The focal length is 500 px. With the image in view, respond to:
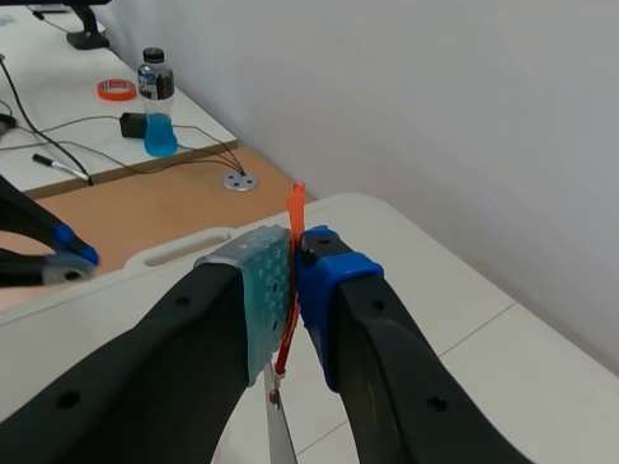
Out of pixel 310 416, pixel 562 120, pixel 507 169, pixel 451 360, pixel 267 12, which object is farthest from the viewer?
pixel 267 12

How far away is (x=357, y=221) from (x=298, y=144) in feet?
1.392

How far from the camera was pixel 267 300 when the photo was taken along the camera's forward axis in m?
0.115

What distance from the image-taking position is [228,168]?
110.8 centimetres

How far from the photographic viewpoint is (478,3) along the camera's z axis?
2.059ft

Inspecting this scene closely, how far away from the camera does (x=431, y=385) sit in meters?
0.068

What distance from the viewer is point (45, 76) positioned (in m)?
1.321

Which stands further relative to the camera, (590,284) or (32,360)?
(590,284)

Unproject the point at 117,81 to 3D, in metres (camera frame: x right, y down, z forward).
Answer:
(-0.498, -0.391, 1.324)

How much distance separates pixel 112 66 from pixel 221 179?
1.990ft

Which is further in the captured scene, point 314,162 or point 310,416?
point 314,162

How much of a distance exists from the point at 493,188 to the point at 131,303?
0.505m

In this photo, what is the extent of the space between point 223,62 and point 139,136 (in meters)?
0.253

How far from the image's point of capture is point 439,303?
56.2cm

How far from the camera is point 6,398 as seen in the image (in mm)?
425

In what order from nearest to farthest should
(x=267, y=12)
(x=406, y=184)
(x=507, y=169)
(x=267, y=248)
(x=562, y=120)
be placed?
(x=267, y=248) → (x=562, y=120) → (x=507, y=169) → (x=406, y=184) → (x=267, y=12)

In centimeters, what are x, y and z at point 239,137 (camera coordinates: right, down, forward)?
(-16.7, -22.7, 121.6)

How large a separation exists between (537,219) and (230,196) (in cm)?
60.1

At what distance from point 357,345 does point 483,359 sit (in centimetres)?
47.1

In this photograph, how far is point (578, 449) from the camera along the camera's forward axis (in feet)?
1.443

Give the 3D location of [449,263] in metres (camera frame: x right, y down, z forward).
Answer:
(0.176, 0.040, 0.618)

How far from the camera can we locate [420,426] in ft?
0.201

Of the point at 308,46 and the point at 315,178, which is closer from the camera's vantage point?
the point at 308,46
